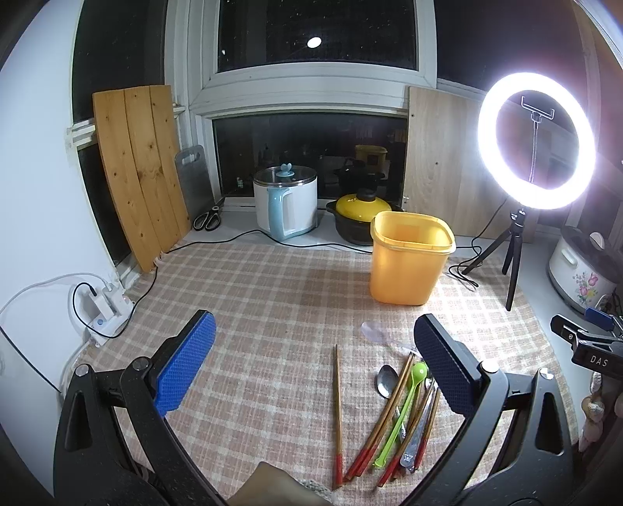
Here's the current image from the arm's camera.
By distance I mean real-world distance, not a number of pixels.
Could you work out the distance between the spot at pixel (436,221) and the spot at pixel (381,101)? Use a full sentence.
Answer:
In the real scene, the spot at pixel (436,221) and the spot at pixel (381,101) are separated by 35.9 centimeters, point to point.
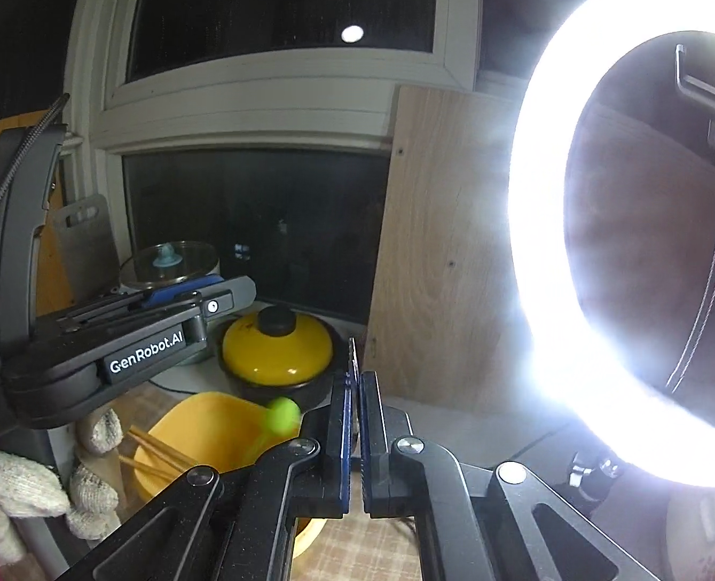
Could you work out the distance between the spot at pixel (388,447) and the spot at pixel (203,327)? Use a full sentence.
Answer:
In the real scene, the spot at pixel (388,447) and the spot at pixel (203,327) are separated by 8.3 centimeters, point to point.
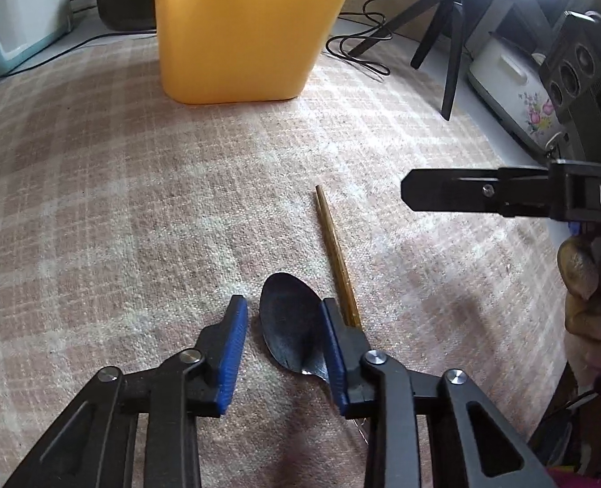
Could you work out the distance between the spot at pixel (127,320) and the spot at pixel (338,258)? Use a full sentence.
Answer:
In the real scene, the spot at pixel (127,320) and the spot at pixel (338,258) are separated by 11.2 centimeters, point to point.
